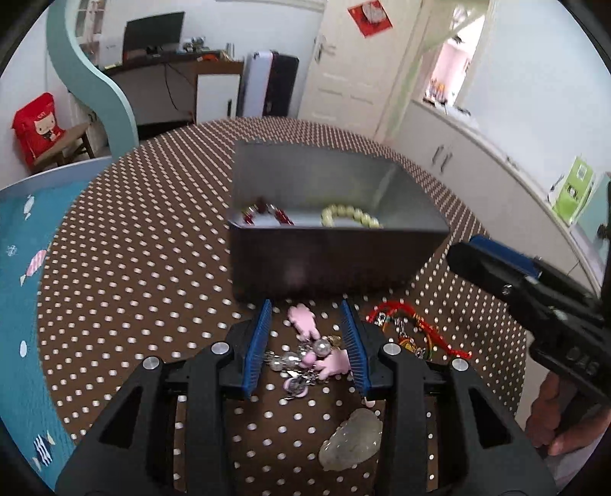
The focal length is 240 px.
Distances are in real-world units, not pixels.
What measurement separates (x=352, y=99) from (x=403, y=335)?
2.268 metres

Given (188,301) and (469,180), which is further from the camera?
(469,180)

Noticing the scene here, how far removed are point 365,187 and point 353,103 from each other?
2.158 meters

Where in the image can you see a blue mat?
(23, 237)

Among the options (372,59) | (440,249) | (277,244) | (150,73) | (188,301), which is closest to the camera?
(277,244)

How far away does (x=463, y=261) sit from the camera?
0.104 metres

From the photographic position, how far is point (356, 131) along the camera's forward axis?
2.136m

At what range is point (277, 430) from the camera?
99 millimetres

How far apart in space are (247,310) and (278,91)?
168.6 centimetres

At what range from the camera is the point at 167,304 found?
134mm

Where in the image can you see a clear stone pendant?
(351, 439)

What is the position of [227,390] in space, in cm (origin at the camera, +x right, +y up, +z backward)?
(-2.5, -4.6, -6.2)

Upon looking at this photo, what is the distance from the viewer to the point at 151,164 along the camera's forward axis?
231 millimetres

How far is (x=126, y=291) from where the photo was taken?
0.424ft

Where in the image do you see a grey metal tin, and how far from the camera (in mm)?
[328, 263], 137 mm

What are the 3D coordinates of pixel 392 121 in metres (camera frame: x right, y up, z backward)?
(0.918, 1.316, -2.106)

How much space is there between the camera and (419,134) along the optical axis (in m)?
1.038

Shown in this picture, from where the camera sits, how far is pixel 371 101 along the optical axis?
1896 millimetres

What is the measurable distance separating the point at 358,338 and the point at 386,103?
2.484m
